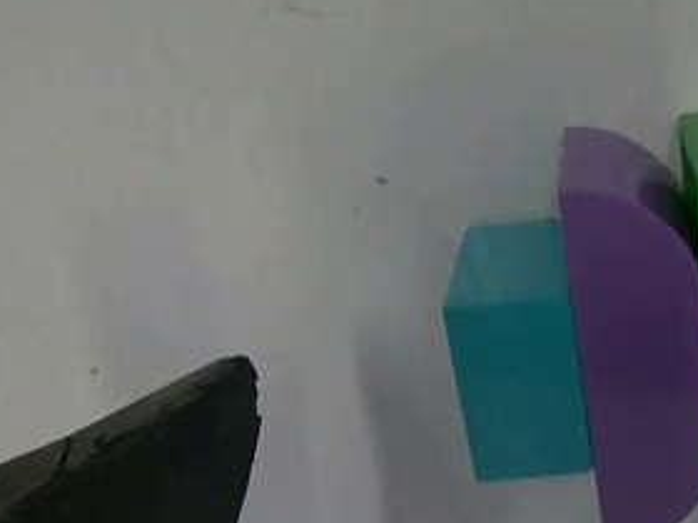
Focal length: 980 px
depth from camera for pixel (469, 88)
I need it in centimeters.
16.3cm

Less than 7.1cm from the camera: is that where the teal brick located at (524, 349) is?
no

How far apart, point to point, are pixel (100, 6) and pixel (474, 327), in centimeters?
8.4cm

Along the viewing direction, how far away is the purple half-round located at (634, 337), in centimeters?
13.9cm

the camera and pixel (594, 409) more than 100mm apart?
yes

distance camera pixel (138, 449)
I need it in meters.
0.116m

